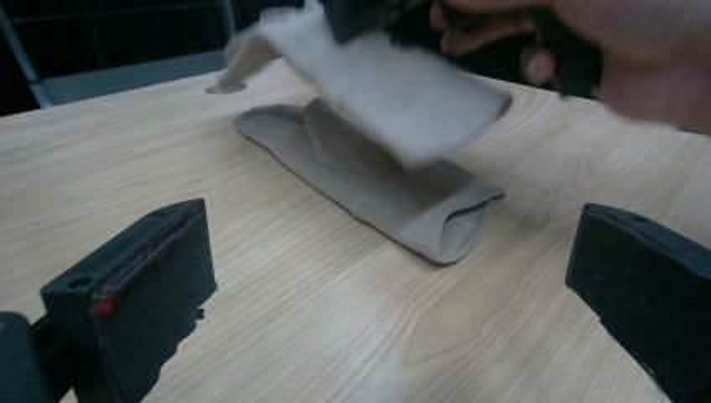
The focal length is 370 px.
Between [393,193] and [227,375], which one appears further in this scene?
[393,193]

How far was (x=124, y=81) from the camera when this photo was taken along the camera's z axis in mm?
1167

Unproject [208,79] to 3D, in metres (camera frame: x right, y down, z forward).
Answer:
(-0.196, -0.163, 0.485)

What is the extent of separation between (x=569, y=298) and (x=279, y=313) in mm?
133

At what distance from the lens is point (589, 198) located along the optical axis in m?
0.232

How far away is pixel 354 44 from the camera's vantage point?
22.7 centimetres

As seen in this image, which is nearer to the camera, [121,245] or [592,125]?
[121,245]

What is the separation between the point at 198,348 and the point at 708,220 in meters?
0.281

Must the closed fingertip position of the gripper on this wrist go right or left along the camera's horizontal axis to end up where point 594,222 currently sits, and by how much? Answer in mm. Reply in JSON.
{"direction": "right", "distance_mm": 45}

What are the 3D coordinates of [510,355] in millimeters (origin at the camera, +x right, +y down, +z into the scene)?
(61, 61, 144)

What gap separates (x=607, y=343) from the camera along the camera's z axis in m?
0.147

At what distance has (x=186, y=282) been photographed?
0.078 m

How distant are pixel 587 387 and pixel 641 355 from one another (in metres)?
0.076

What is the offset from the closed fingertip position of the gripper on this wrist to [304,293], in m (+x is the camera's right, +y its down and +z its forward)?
(-0.034, 0.036, 0.059)

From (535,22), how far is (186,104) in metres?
0.357

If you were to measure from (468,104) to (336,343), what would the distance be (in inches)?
5.68

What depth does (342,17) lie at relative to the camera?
21.0 centimetres

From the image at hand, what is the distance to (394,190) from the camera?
0.245m

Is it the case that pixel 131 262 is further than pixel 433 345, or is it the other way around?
pixel 433 345

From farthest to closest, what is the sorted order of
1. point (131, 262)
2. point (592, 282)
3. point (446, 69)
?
point (446, 69) → point (592, 282) → point (131, 262)

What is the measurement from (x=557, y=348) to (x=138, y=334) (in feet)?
0.490

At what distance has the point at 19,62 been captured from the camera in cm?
104.4

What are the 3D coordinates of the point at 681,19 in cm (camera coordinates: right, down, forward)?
(11.6, -6.5, 12.9)

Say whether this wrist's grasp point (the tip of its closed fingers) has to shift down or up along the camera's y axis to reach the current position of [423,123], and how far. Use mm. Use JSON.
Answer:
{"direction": "up", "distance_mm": 51}

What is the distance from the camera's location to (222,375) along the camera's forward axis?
0.454 ft

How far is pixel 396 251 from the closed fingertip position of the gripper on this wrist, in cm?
8.6

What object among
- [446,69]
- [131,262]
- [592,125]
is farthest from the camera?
[592,125]
